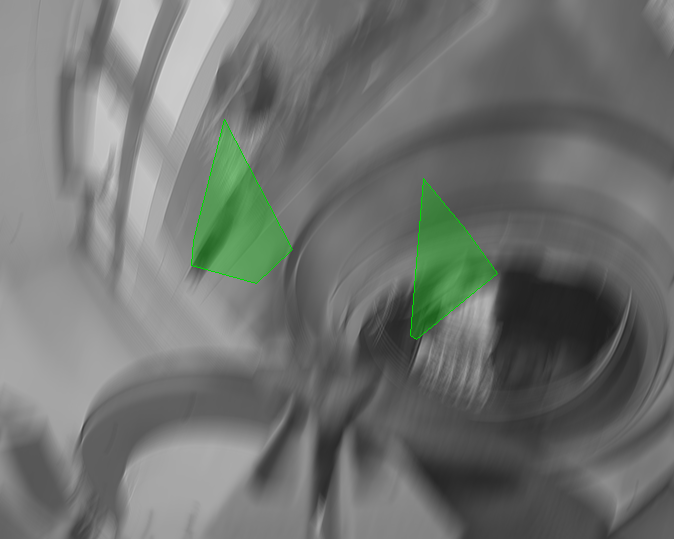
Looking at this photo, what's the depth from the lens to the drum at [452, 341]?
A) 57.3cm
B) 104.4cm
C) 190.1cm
A
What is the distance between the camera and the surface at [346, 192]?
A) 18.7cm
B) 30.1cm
A
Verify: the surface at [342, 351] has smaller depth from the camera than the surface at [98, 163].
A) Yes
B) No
A
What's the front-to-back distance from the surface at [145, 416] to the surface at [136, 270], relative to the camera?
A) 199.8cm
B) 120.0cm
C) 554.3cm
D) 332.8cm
A
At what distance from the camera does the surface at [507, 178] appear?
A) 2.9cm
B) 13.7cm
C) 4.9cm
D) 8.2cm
B
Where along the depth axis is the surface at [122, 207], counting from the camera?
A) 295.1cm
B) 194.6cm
B
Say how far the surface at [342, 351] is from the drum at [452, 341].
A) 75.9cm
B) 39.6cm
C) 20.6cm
B
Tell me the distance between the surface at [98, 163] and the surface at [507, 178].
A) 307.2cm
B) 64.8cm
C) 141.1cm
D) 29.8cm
A
